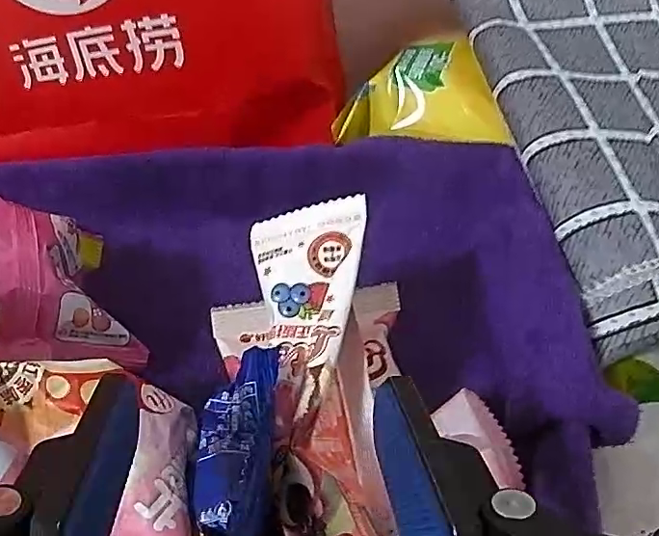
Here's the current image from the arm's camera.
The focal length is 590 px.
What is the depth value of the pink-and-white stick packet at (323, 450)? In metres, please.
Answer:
I'd estimate 0.140 metres.
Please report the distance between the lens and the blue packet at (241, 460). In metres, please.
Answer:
About 0.135 metres.
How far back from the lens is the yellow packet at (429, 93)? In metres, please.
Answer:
It's about 0.279 metres away.
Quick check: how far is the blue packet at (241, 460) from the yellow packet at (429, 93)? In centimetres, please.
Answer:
approx 20.6 centimetres
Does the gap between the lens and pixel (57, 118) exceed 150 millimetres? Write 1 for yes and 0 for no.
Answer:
1
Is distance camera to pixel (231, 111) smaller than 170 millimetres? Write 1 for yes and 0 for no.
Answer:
0
